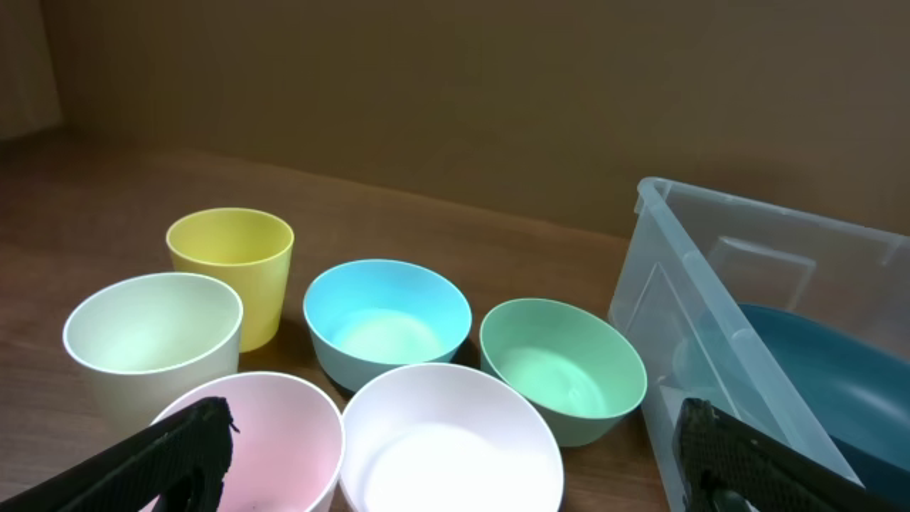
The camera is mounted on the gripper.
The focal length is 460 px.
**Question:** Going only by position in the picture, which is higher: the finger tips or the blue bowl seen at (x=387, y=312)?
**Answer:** the blue bowl seen at (x=387, y=312)

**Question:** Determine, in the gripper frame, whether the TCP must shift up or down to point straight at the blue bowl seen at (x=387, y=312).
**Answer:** down

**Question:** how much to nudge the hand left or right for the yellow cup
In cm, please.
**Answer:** left 16.4 cm

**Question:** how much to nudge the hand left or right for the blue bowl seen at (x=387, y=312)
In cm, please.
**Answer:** left 5.8 cm

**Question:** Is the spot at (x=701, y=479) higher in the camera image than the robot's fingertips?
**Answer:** no

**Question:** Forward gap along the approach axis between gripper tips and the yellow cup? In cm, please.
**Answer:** 23.3 cm

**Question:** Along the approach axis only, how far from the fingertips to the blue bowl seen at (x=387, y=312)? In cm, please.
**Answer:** 25.8 cm

